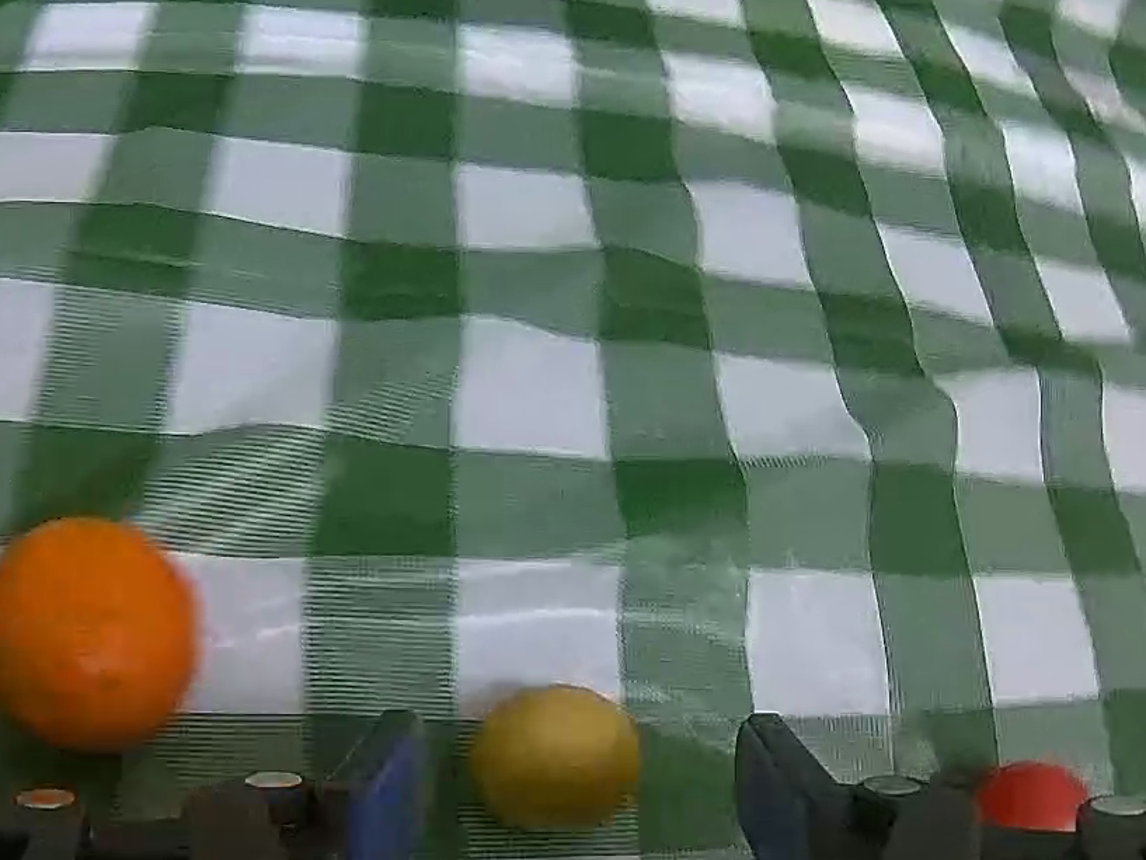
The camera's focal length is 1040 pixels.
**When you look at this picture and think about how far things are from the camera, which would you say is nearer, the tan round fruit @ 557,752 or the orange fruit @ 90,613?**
The orange fruit sits closer.

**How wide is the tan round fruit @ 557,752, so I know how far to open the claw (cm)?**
It measures about 3.0 centimetres.

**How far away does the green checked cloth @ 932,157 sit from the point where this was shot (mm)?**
Approximately 318 millimetres.

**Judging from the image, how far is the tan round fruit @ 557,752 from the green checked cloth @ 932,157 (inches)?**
The distance is about 9.5 inches.

